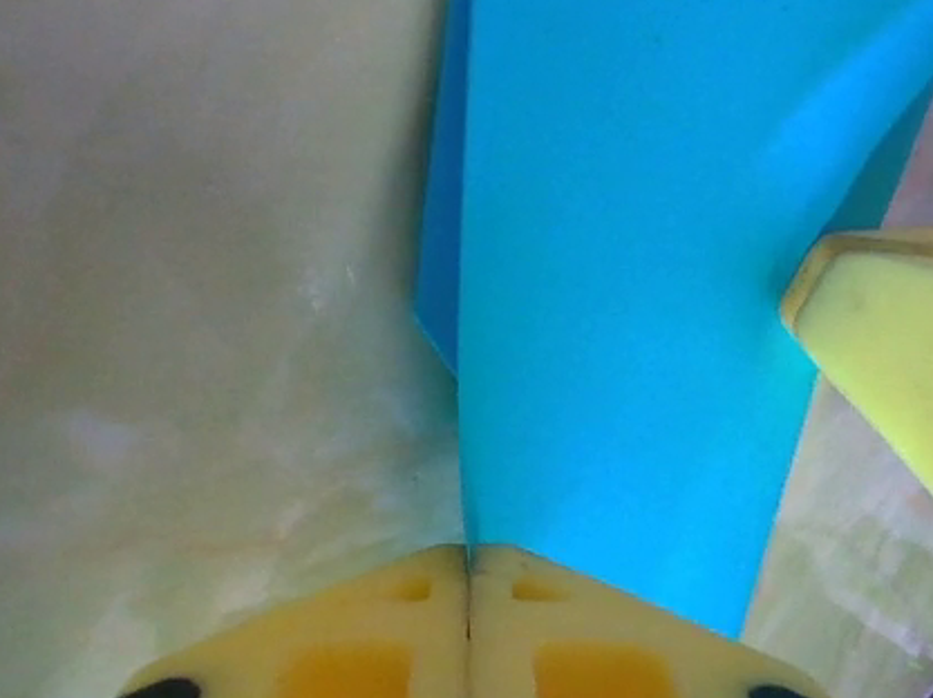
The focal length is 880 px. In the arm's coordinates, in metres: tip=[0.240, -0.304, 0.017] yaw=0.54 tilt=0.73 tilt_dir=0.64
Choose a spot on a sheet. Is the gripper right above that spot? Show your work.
Sheet: pixel (683, 173)
Spot straight below the gripper: (457, 526)
Error right in the image: about 0.033 m
Error up in the image: about 0.034 m
Image right, in the arm's axes = (cos(yaw), sin(yaw)) = (cos(0.54), sin(0.54)) = (0.858, 0.514)
Image up, in the arm's axes = (-sin(yaw), cos(yaw)) = (-0.514, 0.858)
Move = error right * image right + error up * image up = 0.033 * (0.858, 0.514) + 0.034 * (-0.514, 0.858) = (0.011, 0.046) m
Goal = tip + move = (0.240, -0.304) + (0.011, 0.046) = (0.251, -0.258) m
Distance to move = sqrt(0.011^2 + 0.046^2) = 0.047 m
Lined up (within 0.02 m)? 0.047 >= 0.02, so no
